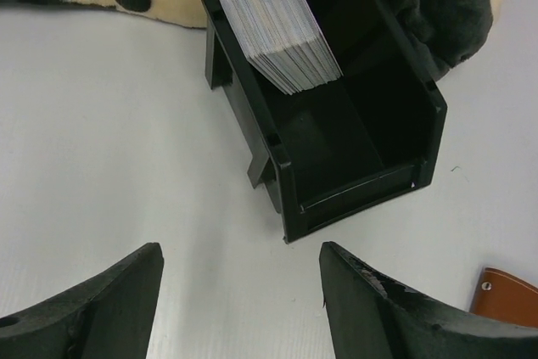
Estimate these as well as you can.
jaw tips to the wallet near (510,301) forward along the tool axis	35mm.
the wallet near (510,301) offset from gripper (L/R)	Right: 201mm.
